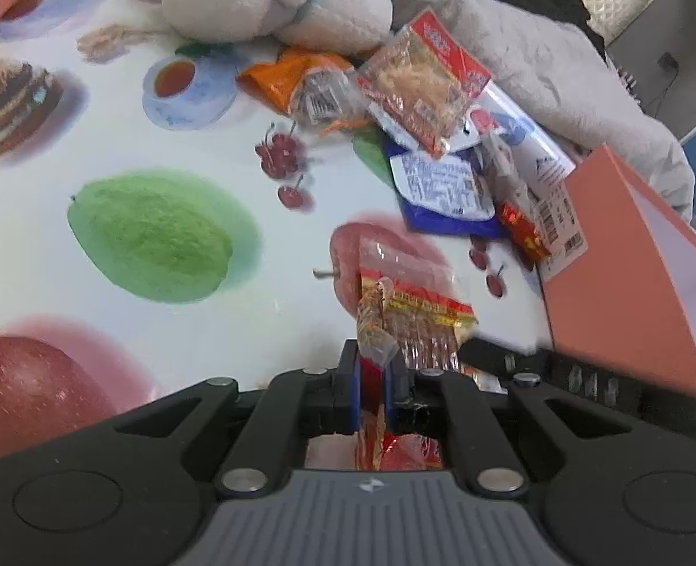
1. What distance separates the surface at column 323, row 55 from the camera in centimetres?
33.1
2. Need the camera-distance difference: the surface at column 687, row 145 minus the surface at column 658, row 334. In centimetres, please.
124.1
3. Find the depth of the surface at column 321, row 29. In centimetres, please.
32.1
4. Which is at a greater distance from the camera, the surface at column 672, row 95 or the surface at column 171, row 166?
surface at column 672, row 95
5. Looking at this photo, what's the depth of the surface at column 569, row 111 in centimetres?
54.5
